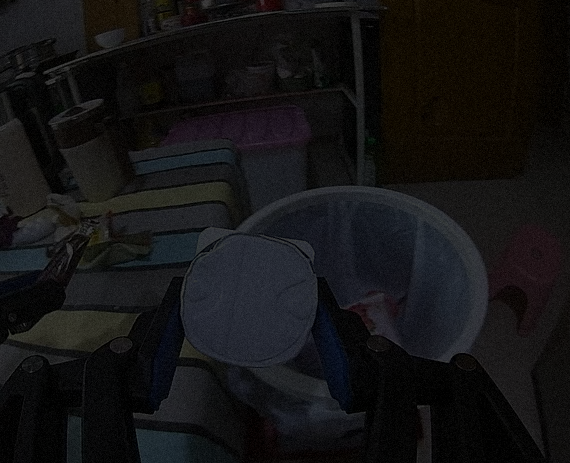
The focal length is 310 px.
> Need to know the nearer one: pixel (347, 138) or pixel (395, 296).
pixel (395, 296)
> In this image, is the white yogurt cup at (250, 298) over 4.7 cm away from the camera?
yes
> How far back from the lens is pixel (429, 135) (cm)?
112.5
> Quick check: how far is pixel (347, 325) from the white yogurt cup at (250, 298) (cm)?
3.2
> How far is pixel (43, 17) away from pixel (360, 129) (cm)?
167.7
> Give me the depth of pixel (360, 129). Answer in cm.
99.8
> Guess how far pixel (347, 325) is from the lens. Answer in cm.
9.3
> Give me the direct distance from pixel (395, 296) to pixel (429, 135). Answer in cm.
99.1
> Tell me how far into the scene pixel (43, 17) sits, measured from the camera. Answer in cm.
92.2
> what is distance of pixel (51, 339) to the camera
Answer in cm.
20.9
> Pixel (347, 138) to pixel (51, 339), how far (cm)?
136.7
